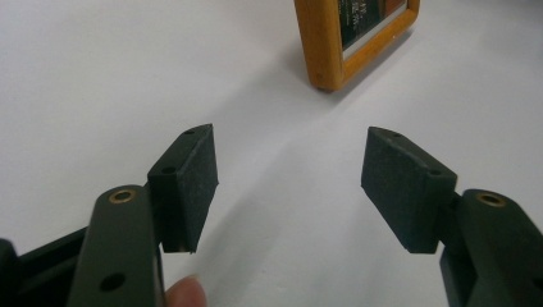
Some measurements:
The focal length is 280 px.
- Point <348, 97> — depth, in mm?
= 185
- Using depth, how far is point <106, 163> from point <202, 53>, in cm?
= 9.9
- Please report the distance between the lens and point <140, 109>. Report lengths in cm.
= 16.5
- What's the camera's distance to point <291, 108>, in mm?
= 176
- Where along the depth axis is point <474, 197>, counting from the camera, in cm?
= 7.2
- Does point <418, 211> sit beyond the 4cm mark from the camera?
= yes
